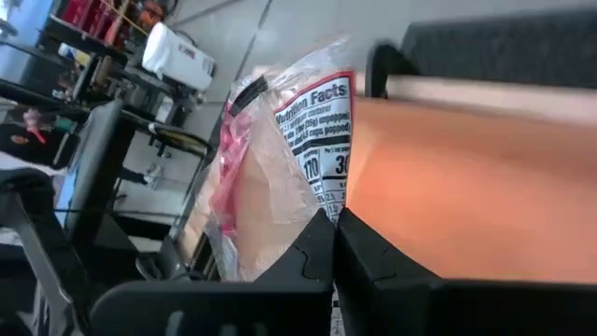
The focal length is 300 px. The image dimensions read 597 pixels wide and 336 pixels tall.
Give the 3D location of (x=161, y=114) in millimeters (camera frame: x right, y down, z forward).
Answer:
(-1291, -510, 2801)

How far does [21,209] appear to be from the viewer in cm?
42.4

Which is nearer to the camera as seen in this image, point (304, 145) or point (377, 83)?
point (304, 145)

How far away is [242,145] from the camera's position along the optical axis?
13.3 centimetres

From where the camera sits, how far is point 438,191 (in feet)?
0.808

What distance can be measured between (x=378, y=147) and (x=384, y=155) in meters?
0.011

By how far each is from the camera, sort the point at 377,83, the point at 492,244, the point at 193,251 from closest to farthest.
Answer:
the point at 492,244, the point at 377,83, the point at 193,251

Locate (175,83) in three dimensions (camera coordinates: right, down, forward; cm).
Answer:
(-113.3, -77.8, 273.4)

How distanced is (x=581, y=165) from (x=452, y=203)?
0.261 ft

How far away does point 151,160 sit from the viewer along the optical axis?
10.069 feet

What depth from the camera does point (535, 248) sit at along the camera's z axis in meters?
0.184

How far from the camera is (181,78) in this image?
2.446m

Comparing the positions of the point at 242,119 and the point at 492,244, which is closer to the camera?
the point at 242,119

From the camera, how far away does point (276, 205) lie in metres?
0.123

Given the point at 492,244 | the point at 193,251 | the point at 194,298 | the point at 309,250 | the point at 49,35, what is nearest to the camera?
the point at 194,298

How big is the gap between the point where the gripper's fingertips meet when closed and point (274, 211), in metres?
0.026

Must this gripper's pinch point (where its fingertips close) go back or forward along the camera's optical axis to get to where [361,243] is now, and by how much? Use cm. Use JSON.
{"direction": "back", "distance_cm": 3.3}

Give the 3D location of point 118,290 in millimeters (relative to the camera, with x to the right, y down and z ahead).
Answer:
(-21, 14, 34)

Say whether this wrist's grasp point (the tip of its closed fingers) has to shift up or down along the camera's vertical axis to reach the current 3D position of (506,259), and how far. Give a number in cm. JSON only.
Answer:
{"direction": "down", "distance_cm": 4.0}

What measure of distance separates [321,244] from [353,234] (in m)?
0.010

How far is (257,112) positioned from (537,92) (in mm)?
177

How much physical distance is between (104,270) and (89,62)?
7.930ft

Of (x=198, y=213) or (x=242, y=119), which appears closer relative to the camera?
(x=242, y=119)

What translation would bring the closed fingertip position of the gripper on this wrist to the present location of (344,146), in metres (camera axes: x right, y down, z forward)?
(0.004, -0.026, -0.009)

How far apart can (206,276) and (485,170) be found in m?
0.370

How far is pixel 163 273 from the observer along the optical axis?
496 mm

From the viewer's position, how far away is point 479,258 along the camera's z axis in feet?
0.671
